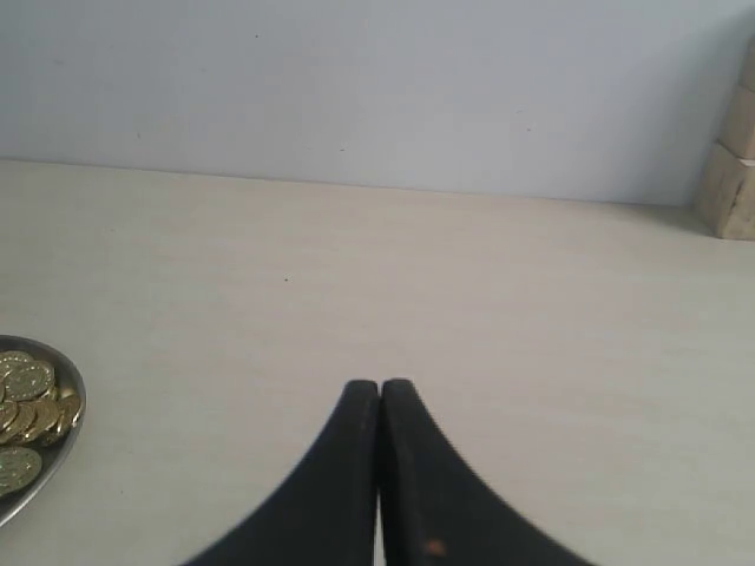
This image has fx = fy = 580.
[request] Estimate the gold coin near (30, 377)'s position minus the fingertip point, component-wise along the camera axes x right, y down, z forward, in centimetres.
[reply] [-22.2, 4.1, 25.4]
